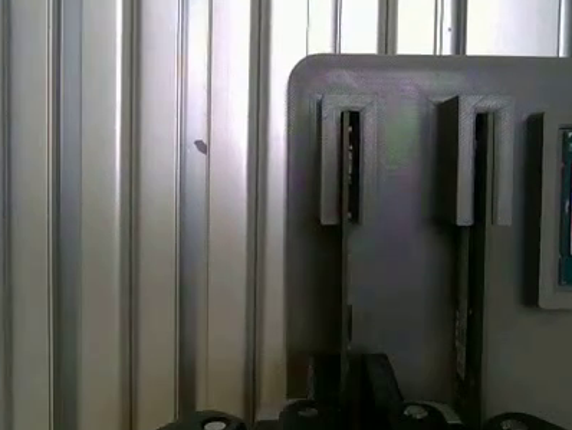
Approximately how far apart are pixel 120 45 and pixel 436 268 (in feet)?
0.393

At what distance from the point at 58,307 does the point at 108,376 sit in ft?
0.089

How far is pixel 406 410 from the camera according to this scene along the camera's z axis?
0.354ft

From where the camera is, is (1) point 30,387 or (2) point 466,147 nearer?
(2) point 466,147

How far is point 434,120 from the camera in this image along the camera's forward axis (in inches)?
6.65

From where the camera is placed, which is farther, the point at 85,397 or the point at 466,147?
the point at 85,397

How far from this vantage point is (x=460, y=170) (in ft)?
0.483

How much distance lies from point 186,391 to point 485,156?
0.117 metres

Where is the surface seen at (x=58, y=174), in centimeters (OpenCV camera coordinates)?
(-7.2, -1.3, 18.0)

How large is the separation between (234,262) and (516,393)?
97mm

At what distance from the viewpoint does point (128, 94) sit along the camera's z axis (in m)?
0.178

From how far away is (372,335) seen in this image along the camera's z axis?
0.571ft

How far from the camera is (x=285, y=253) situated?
178 mm

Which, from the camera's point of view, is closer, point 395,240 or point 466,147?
point 466,147

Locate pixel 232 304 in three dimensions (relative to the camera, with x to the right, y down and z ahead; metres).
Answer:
(-0.017, 0.028, 0.181)

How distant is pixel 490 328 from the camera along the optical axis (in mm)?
173

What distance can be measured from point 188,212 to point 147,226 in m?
0.014

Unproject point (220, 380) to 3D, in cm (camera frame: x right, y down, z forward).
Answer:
(-2.1, 5.3, 18.3)

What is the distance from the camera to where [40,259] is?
0.593 ft

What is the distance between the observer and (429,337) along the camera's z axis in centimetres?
17.4

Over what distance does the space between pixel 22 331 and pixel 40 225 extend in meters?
0.034
